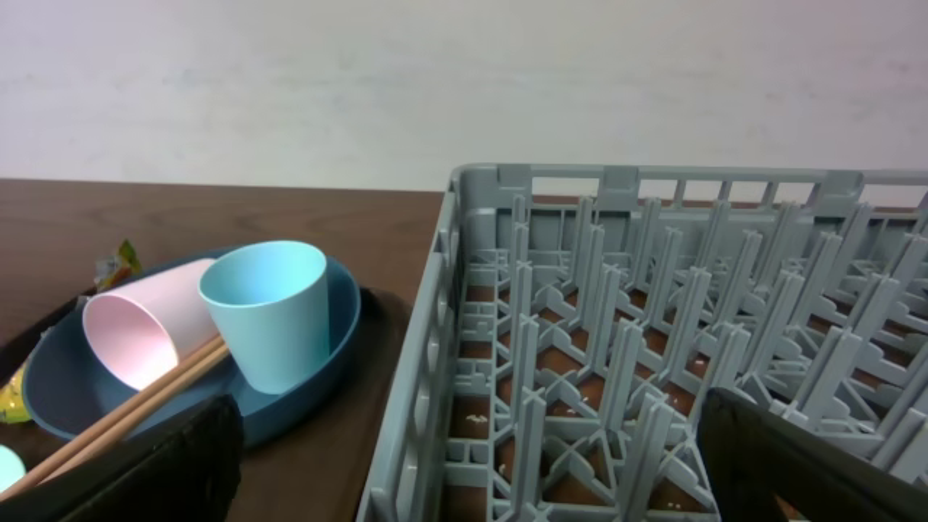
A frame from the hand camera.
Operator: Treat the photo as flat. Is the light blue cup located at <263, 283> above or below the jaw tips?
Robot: Above.
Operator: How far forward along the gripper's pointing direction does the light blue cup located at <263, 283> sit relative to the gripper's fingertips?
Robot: Approx. 20.5 cm.
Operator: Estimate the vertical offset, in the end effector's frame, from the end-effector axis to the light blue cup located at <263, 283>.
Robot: Down 7.4 cm.
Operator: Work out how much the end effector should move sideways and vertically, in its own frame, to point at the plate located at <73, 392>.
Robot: Left 23.8 cm, down 12.2 cm.
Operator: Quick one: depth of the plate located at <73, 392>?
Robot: Approx. 28.6 cm.
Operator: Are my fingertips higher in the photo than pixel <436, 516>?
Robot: Yes.
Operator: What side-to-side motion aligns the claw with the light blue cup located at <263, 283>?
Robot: Left 13.2 cm.
